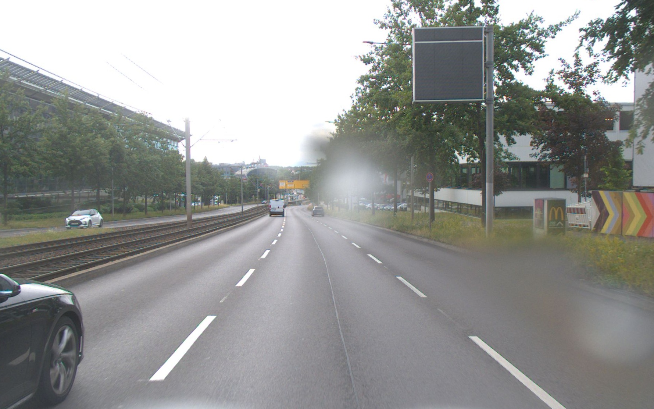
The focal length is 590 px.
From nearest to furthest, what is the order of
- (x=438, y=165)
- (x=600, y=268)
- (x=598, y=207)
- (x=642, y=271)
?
1. (x=642, y=271)
2. (x=600, y=268)
3. (x=598, y=207)
4. (x=438, y=165)

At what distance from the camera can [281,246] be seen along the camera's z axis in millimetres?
21437

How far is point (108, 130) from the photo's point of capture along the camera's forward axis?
66.5 metres

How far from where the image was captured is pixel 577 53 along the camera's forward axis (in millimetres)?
10864

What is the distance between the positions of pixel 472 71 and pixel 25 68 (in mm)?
64691

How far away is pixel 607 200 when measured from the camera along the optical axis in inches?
949

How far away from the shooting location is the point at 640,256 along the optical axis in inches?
479

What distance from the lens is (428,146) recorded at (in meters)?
32.7

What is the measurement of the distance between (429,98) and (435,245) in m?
5.98

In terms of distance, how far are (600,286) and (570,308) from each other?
2.19m

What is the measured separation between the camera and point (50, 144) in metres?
57.3

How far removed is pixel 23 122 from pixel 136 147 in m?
32.1

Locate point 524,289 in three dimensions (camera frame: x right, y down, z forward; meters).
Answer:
(3.70, 1.52, 11.14)

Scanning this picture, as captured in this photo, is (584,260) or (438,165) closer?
(584,260)

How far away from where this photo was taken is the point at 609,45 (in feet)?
35.7

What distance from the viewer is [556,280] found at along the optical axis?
12.3 metres

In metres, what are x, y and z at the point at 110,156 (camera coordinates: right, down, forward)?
(-24.57, -5.23, 67.48)

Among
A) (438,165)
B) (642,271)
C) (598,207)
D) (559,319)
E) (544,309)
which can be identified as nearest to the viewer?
(559,319)

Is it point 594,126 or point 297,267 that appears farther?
point 594,126

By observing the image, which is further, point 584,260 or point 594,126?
point 594,126

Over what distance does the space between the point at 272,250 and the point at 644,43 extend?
12149mm

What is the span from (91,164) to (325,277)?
170 ft

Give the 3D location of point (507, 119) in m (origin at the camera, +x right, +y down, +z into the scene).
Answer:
(6.53, -2.93, 21.42)
